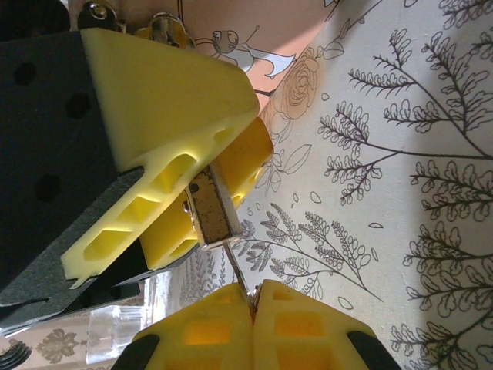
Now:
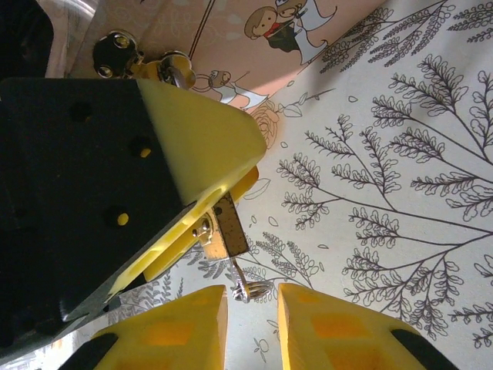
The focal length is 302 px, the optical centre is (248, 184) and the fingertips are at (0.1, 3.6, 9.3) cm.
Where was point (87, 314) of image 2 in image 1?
[46, 300]
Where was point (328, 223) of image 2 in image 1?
[382, 192]
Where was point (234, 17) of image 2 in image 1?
out of view
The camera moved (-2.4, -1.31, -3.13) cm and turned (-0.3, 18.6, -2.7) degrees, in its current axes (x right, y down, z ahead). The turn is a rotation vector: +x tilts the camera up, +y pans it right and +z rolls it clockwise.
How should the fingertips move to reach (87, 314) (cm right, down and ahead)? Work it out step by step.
In image 1: (46, 300)
Lens distortion: small
Corrected for the turn = (46, 300) rotated by (0.3, -18.6, 2.7) degrees = (-151, 324)
Shift in x = -151 - 87 = -238 px
Pixels from centre = -151 - 248 = -399 px
Depth = (focal length * move right - pixels from centre * move ahead) / shift = (302 * (-2.4) - (-399) * (-3.13)) / (-238) = (-724.8 - 1248.87) / (-238) = -1973.67 / (-238) = 8.3 cm
Right of the camera = (x - centre x) * depth / focal length = (87 - 248) * 8.3 / 302 = -4.4 cm
Down from the camera = (y - centre y) * depth / focal length = (314 - 184) * 8.3 / 302 = 3.6 cm
From the fingertips = (right, down, depth) - fingertips = (-4.4, 3.6, 8.3) - (0.1, 3.6, 9.3) = (-4.5, 0.0, -1.0) cm
Between the fingers? maybe
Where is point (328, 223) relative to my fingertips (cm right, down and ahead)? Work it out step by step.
In image 1: (382, 192)
Lens distortion: small
Corrected for the turn = (382, 192) rotated by (0.3, -18.6, 2.7) degrees = (276, 193)
Shift in x = 276 - 328 = -52 px
Pixels from centre = 276 - 248 = 28 px
Depth = (focal length * move right - pixels from centre * move ahead) / shift = (302 * (-2.4) - 28 * (-3.13)) / (-52) = (-724.8 - (-87.64)) / (-52) = -637.16 / (-52) = 12.3 cm
Right of the camera = (x - centre x) * depth / focal length = (328 - 248) * 12.3 / 302 = 3.3 cm
Down from the camera = (y - centre y) * depth / focal length = (223 - 184) * 12.3 / 302 = 1.6 cm
From the fingertips = (right, down, depth) - fingertips = (3.3, 1.6, 12.3) - (0.1, 3.6, 9.3) = (3.2, -2.0, 3.0) cm
Between the fingers? no
